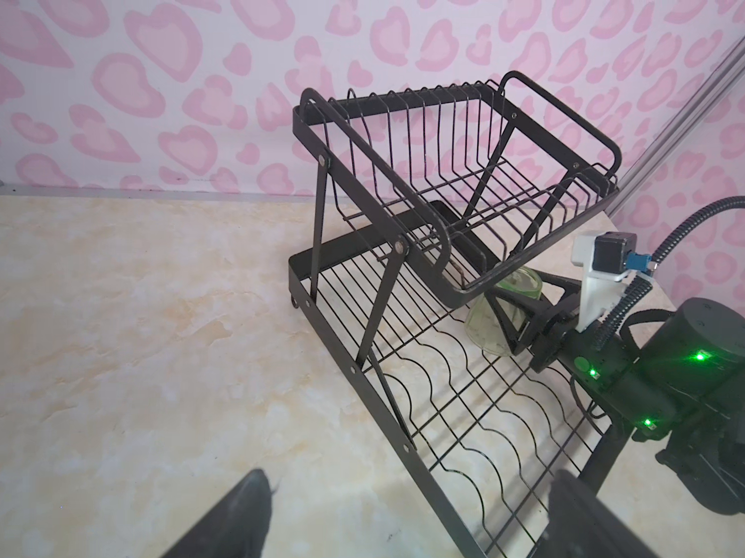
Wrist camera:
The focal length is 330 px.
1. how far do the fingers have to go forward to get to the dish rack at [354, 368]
24.2 cm
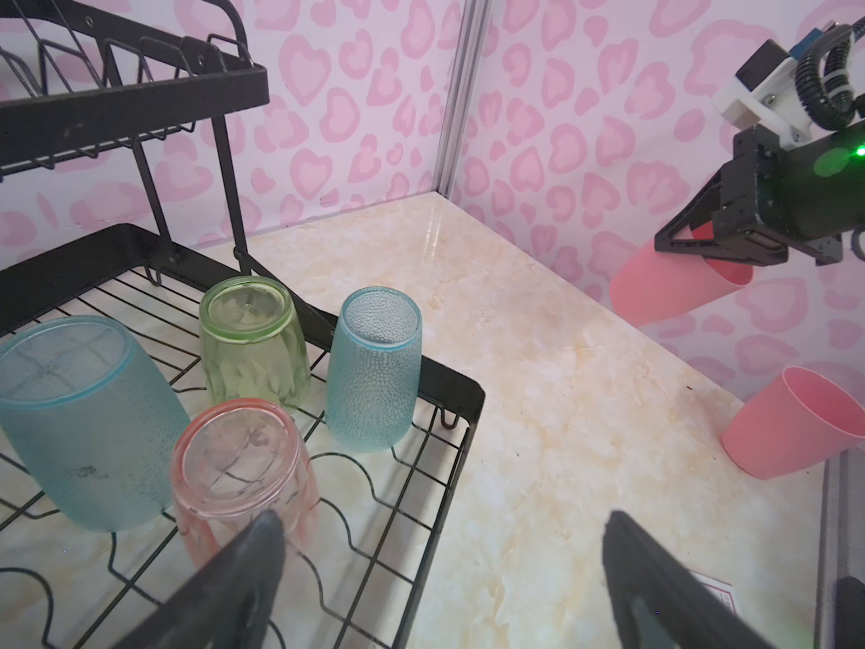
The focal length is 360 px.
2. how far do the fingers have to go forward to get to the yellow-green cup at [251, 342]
15.7 cm
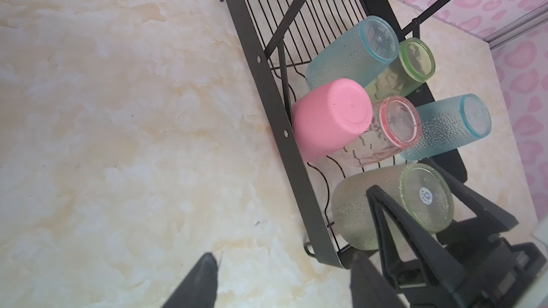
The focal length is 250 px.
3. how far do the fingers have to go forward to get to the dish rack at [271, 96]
23.1 cm
